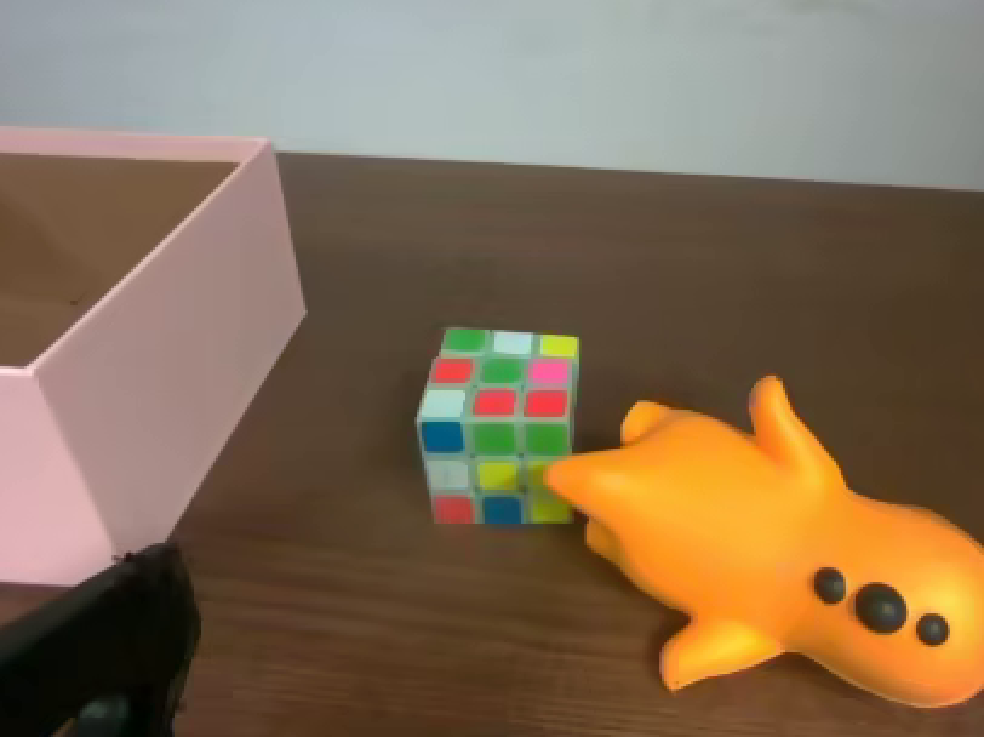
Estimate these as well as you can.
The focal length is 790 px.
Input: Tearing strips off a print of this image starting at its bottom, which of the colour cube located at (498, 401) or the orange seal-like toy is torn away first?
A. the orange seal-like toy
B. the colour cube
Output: A
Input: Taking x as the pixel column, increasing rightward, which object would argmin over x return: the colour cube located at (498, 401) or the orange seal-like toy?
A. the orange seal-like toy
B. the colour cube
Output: B
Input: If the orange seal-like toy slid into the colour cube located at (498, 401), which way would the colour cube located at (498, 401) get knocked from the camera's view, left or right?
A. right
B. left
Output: B
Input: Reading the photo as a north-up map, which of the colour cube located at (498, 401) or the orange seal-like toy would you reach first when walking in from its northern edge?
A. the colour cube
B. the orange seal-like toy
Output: A
